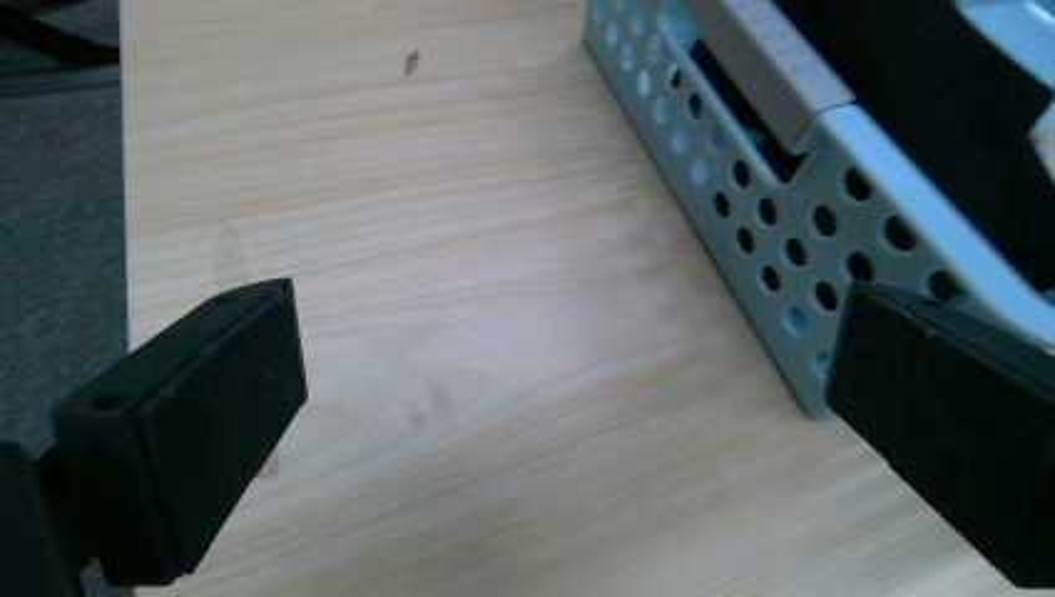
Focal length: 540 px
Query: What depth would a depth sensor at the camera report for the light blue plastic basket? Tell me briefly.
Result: It's about 157 millimeters away.
